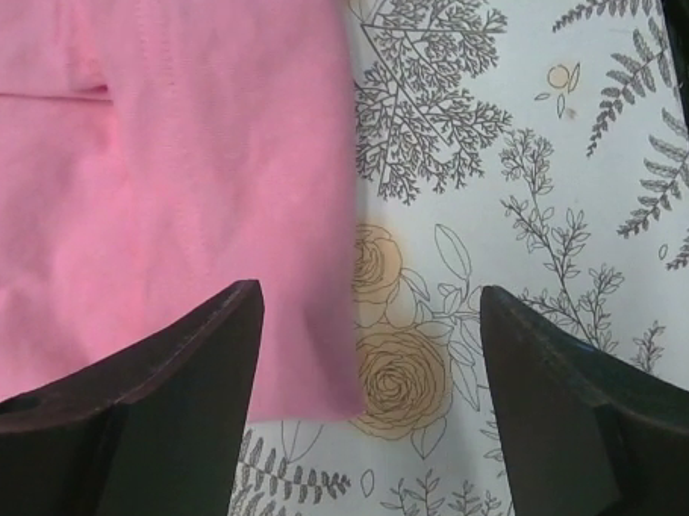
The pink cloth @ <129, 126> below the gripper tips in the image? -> No.
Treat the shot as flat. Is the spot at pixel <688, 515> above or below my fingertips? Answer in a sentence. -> In the shot, the spot at pixel <688, 515> is below the fingertips.
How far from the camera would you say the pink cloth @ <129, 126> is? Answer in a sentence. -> In this image, the depth of the pink cloth @ <129, 126> is roughly 17.9 cm.
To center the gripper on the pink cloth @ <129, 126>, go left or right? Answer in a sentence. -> To grasp the pink cloth @ <129, 126>, the jaws have to slide left.
